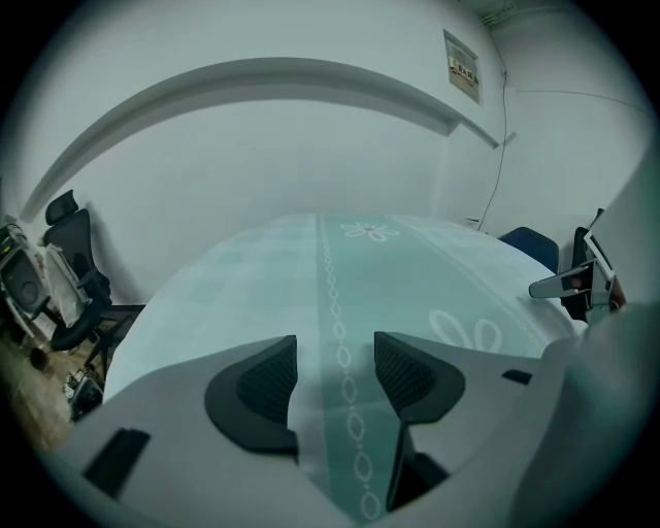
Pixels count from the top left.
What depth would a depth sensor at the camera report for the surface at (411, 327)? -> 141 millimeters
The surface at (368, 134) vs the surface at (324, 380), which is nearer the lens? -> The surface at (324, 380)
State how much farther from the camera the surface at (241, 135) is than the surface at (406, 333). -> 455 millimeters
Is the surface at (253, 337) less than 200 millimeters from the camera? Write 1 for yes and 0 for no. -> 1
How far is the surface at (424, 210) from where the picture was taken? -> 1109 millimeters
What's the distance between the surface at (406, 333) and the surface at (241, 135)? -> 1001 millimeters
